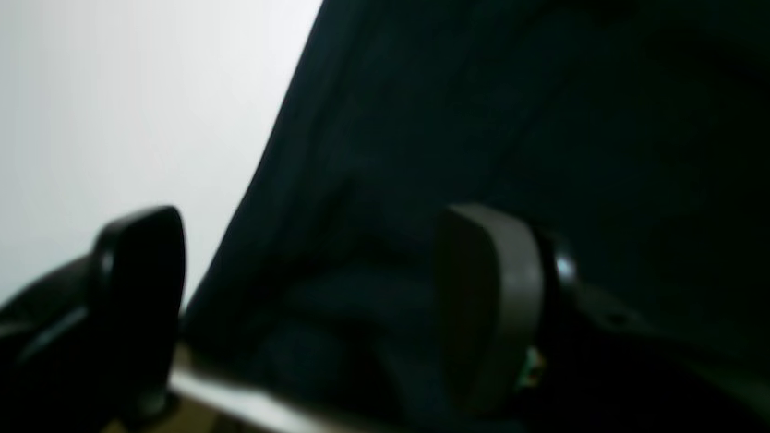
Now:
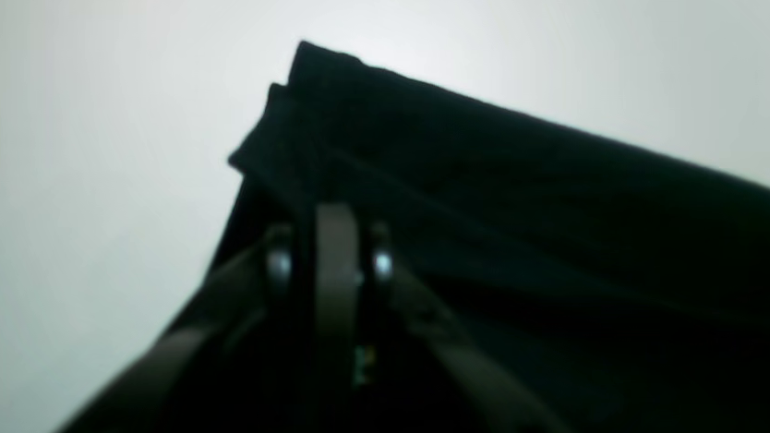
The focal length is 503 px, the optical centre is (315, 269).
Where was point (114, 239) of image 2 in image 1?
out of view
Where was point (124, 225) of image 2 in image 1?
out of view
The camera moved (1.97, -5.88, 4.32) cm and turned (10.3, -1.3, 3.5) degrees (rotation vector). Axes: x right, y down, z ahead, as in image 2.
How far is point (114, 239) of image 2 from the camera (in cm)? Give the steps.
Same point in image 1: out of view, so can't triangulate
Estimated depth ≈ 14.9 cm
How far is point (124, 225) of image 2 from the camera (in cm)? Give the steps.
Same point in image 1: out of view, so can't triangulate
Estimated depth ≈ 15.0 cm
